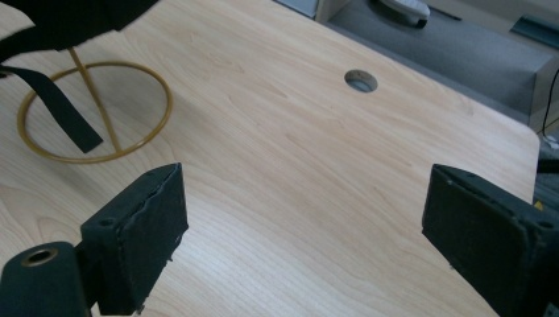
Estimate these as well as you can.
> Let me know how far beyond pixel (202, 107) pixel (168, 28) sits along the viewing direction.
~7.9 cm.
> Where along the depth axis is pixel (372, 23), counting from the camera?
~168.8 cm.
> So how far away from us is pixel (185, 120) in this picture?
~33.4 cm.
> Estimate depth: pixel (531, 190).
~34.2 cm.
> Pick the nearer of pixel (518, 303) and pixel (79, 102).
Pixel (518, 303).
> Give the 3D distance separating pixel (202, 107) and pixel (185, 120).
~2.8 cm.
